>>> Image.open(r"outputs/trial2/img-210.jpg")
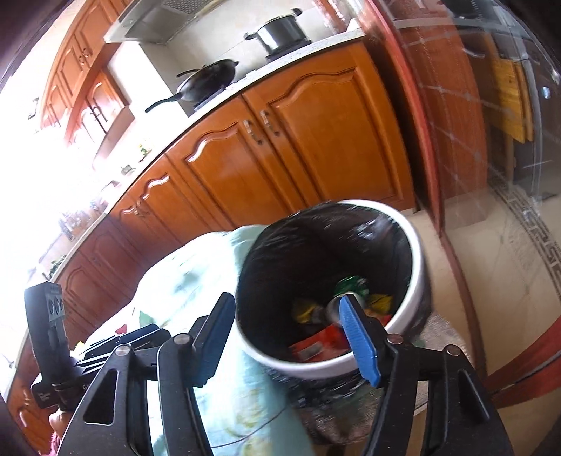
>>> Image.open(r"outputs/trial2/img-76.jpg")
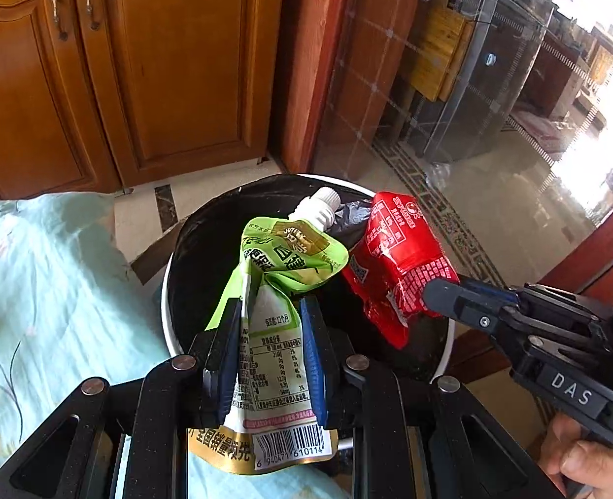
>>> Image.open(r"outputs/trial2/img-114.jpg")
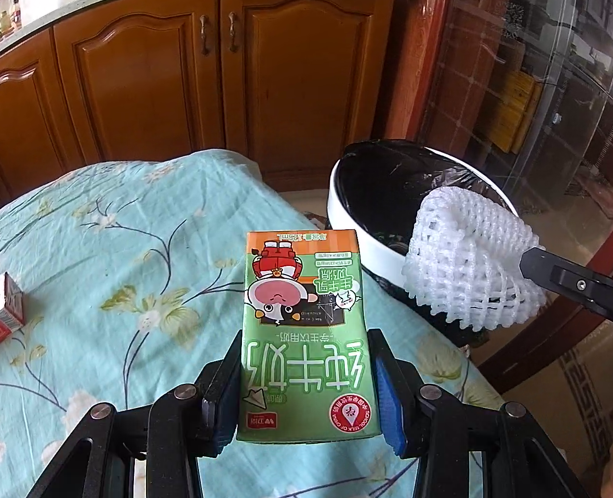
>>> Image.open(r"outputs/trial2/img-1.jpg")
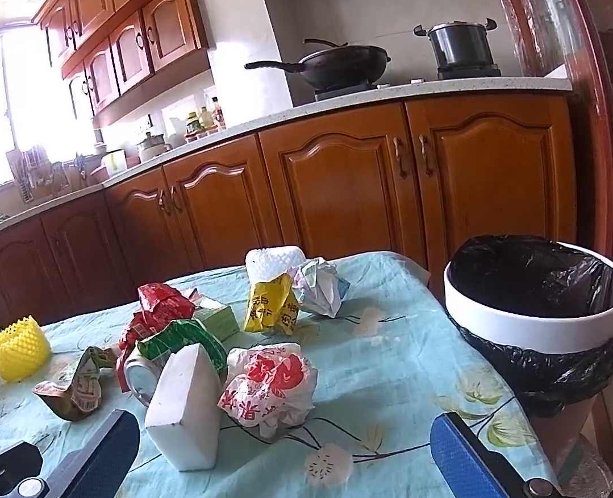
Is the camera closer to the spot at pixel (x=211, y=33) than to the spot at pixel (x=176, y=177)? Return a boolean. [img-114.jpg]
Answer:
False
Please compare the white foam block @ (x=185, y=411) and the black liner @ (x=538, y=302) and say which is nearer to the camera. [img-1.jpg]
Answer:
The white foam block.
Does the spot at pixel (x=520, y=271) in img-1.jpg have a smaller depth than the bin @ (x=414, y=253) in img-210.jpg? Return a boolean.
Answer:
False
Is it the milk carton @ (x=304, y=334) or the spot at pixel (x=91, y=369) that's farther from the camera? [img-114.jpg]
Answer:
The spot at pixel (x=91, y=369).
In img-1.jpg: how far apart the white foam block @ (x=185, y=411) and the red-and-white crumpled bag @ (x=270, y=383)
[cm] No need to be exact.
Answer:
Approx. 5 cm.
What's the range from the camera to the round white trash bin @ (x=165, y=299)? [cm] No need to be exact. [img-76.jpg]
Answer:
Approx. 16 cm.
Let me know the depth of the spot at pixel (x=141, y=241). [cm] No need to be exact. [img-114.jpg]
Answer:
Approx. 24 cm.
